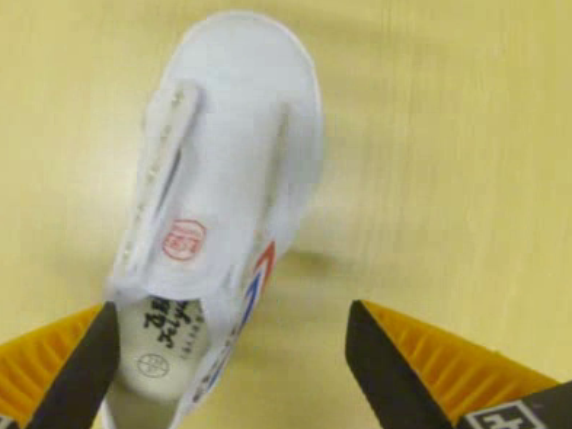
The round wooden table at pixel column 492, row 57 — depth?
That's 258 millimetres.

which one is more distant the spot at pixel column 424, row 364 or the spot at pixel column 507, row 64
The spot at pixel column 507, row 64 is the farther one.

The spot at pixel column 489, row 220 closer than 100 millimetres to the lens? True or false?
false

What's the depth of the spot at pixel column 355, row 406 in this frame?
255 millimetres or so.

